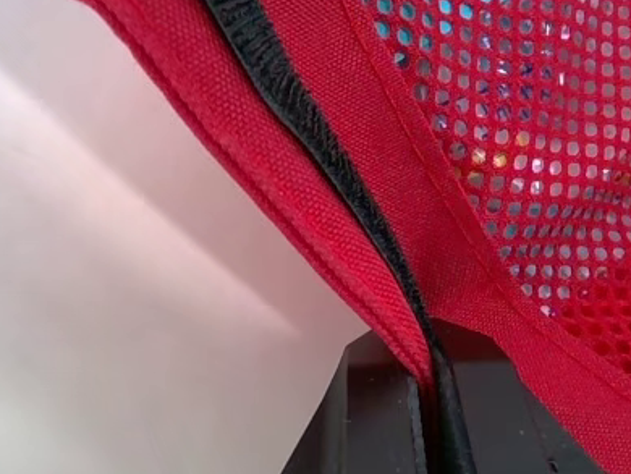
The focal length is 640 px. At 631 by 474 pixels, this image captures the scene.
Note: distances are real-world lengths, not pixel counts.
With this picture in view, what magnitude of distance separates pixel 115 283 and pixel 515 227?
2.69 inches

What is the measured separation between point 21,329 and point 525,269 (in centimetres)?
8.4

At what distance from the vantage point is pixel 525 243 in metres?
0.106

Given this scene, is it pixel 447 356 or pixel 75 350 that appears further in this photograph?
pixel 75 350

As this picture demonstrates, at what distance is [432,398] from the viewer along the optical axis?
74 millimetres

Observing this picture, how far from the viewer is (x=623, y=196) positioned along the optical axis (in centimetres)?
11.3

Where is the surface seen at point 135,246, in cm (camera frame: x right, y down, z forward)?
(-3.1, 0.2, 11.1)

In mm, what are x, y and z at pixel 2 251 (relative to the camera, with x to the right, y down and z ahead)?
(-51, 3, 107)

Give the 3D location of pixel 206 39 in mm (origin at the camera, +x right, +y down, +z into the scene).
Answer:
(-12, -22, 75)

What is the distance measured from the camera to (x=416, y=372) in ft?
0.241

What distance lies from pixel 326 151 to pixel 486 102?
4.0cm

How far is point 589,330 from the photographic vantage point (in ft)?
0.350

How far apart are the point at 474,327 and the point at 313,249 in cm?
3.8

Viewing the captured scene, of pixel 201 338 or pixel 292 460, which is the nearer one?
pixel 292 460

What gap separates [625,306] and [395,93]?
5.5 cm

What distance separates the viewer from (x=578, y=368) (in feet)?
0.331

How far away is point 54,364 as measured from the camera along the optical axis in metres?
0.105

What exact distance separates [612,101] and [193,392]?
91 millimetres

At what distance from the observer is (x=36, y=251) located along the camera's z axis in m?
0.108

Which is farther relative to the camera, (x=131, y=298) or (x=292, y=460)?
(x=131, y=298)

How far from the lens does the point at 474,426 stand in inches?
2.54
